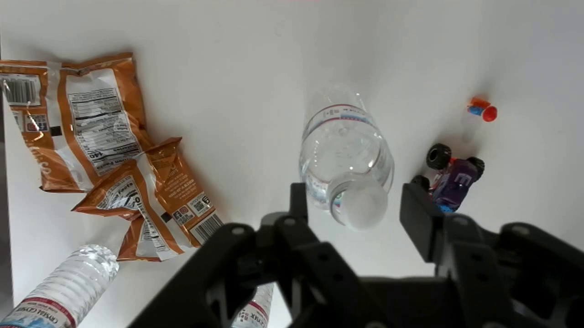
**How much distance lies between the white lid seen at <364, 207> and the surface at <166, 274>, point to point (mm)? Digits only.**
393

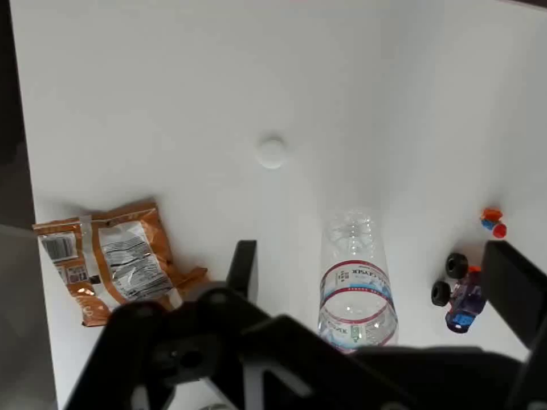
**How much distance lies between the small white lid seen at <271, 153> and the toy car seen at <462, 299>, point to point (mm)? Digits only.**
247

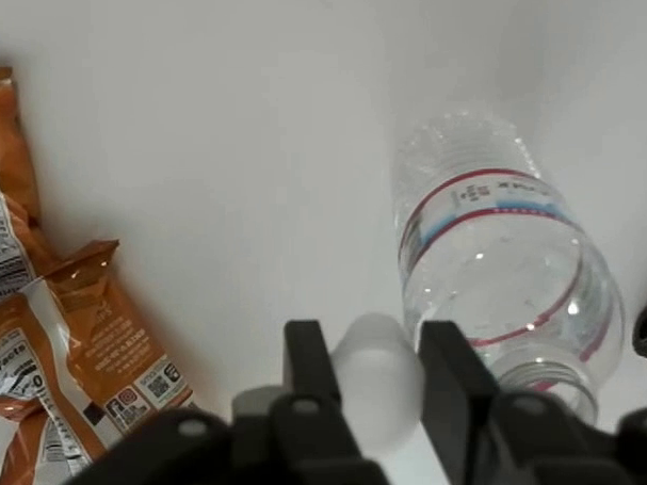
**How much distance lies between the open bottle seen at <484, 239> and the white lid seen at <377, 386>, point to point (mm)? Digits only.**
78

